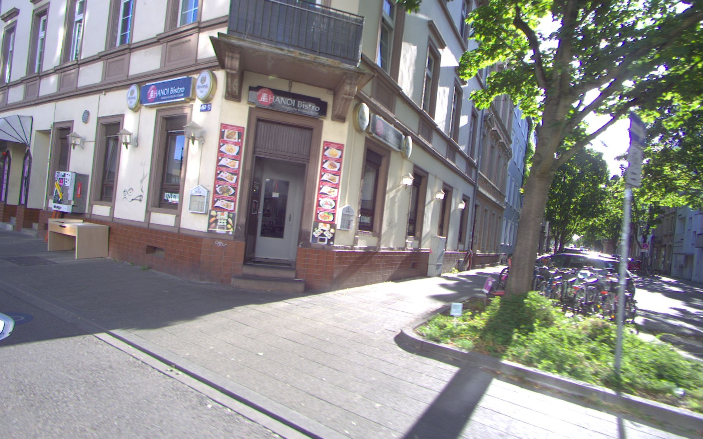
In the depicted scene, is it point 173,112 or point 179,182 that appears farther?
point 179,182

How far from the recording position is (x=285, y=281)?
23.7 ft

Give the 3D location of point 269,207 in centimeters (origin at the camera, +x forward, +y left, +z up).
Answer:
(1265, 293, 74)

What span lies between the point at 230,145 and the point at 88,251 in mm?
4501

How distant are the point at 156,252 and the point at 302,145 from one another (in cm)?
406

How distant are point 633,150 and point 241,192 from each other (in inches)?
245

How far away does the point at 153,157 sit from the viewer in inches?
321

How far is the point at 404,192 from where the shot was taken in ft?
35.1

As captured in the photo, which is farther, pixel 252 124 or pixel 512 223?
pixel 512 223

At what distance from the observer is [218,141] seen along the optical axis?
23.3 feet

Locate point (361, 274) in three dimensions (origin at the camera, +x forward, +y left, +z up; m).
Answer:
(8.68, -0.21, -1.03)

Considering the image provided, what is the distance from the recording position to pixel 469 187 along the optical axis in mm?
17410

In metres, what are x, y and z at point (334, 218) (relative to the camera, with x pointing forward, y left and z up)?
(7.69, 0.40, 0.22)

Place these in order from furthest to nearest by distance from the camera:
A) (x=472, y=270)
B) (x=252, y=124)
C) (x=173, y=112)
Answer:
(x=472, y=270) → (x=173, y=112) → (x=252, y=124)

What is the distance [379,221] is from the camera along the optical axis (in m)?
9.50

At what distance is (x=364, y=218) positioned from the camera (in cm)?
941

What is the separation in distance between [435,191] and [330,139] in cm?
640

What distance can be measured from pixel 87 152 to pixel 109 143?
0.64 m

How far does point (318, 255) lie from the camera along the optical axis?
754 cm

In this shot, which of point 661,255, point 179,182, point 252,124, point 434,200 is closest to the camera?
point 252,124

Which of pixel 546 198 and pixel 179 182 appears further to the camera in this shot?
pixel 179 182

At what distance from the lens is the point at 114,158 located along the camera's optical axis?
391 inches

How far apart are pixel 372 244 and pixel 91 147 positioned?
7952 mm
